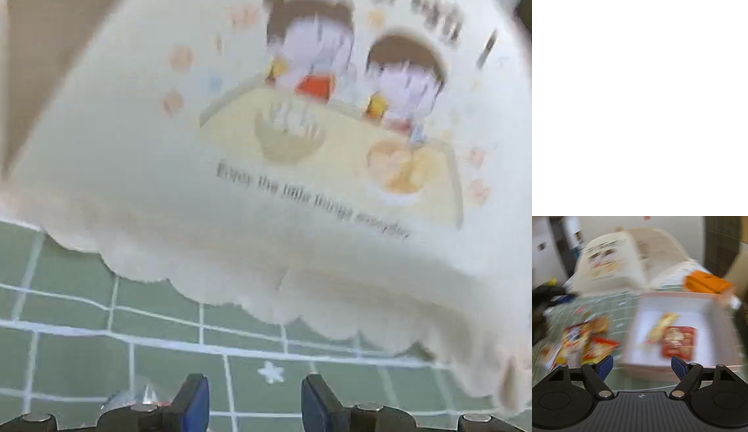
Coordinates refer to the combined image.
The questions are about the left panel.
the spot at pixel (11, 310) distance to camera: 21.0 cm
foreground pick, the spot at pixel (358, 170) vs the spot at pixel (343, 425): The spot at pixel (343, 425)
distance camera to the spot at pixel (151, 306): 24.7 cm
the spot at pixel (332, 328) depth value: 27.6 cm
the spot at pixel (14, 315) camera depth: 20.9 cm
